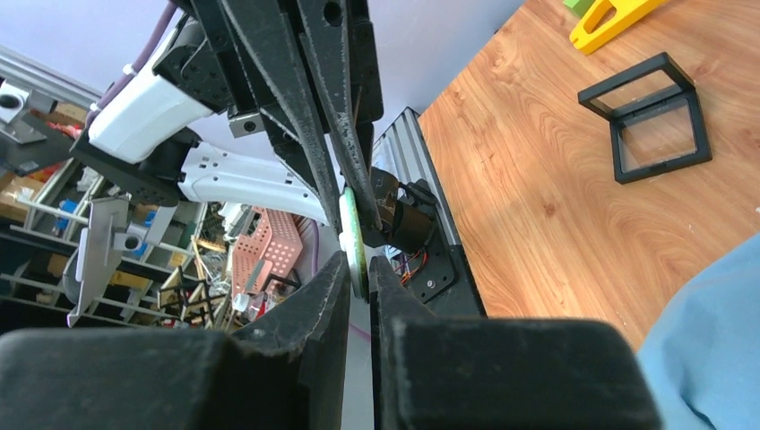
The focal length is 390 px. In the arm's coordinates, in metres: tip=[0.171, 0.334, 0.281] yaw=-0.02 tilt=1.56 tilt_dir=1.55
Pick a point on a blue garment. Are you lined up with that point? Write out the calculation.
Blue garment: at (700, 348)
Spot straight below the gripper: (648, 384)
Error right in the image: about 0.046 m
Error up in the image: about 0.005 m
Image right, in the arm's axes = (cos(yaw), sin(yaw)) = (cos(-0.02), sin(-0.02)) = (1.000, -0.020)
Image up, in the arm's axes = (-sin(yaw), cos(yaw)) = (0.020, 1.000)
Move = error right * image right + error up * image up = 0.046 * (1.000, -0.020) + 0.005 * (0.020, 1.000) = (0.046, 0.004) m
Goal = tip + move = (0.171, 0.334) + (0.046, 0.004) = (0.217, 0.338) m
Distance to move = sqrt(0.046^2 + 0.004^2) = 0.046 m
Lined up (within 0.02 m)? 0.046 >= 0.02, so no
